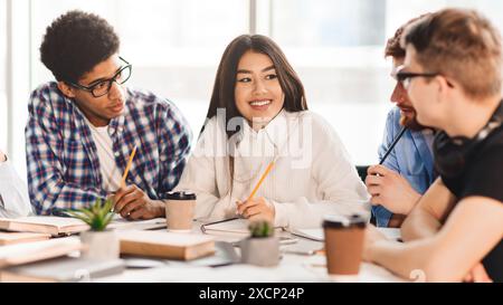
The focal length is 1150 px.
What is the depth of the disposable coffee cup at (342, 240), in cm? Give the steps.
Edges: (347, 215), (347, 275)
Real size ≈ 13.2 cm
Apparent size = 275 - 215 = 60 px
Depth = focal length · real size / apparent size = 1150 · 13.2 / 60 = 253.0 cm
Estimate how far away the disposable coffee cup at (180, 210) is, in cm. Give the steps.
Edges: (180, 191), (180, 230)
Real size ≈ 10.3 cm
Apparent size = 230 - 191 = 39 px
Depth = focal length · real size / apparent size = 1150 · 10.3 / 39 = 303.7 cm
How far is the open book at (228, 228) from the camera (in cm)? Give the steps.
Edges: (201, 228), (248, 228)
Real size ≈ 12.5 cm
Apparent size = 248 - 201 = 47 px
Depth = focal length · real size / apparent size = 1150 · 12.5 / 47 = 305.9 cm
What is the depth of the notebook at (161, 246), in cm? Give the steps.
Edges: (119, 242), (215, 248)
Real size ≈ 22.4 cm
Apparent size = √((215 - 119)² + (248 - 242)²) = 96 px
Depth = focal length · real size / apparent size = 1150 · 22.4 / 96 = 268.3 cm
